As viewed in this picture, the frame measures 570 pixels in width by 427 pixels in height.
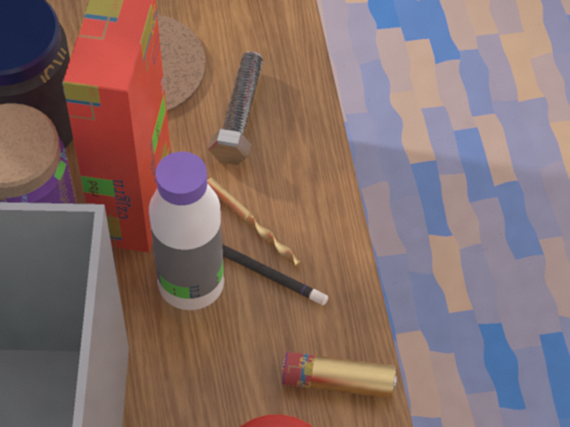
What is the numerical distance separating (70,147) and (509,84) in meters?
0.930

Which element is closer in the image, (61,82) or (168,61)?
(61,82)

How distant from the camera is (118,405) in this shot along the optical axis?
36.11 inches

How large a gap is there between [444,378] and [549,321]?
0.141 meters

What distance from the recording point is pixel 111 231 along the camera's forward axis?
99.6 cm

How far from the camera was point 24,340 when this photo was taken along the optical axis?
95.7cm

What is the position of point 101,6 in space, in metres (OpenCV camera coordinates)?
(-0.109, -0.123, 0.895)

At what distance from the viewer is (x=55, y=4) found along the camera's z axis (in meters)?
1.128

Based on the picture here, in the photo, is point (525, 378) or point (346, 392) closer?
point (346, 392)

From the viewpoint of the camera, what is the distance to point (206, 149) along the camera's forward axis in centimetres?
105.8

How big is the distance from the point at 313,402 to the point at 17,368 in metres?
0.189

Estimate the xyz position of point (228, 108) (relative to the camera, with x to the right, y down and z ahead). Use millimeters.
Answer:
(-40, -73, 1058)

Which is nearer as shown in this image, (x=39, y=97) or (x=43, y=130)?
(x=43, y=130)

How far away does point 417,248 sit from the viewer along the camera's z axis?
1746mm

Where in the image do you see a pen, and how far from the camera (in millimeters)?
[274, 275], 995 millimeters

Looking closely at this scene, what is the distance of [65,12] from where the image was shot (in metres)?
1.124

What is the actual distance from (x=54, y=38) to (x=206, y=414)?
0.854ft

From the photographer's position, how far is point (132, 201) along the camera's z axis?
0.960 meters
